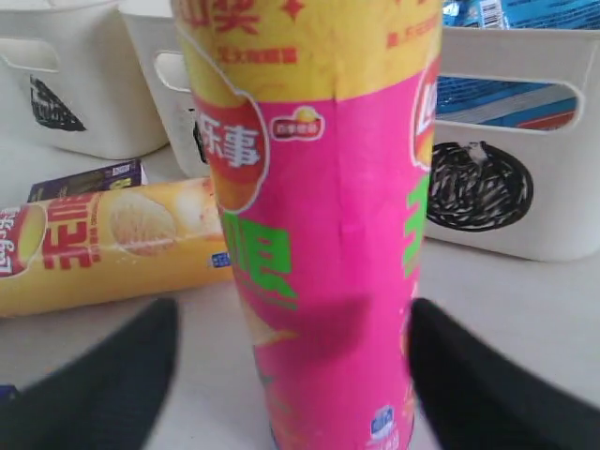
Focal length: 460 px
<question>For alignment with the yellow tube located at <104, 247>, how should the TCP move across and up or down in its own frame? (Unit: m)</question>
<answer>To line the gripper up with the yellow tube located at <104, 247> in its own frame, it should move 0.107m left and 0.042m down.</answer>
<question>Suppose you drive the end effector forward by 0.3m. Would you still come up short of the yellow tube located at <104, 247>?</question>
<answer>No</answer>
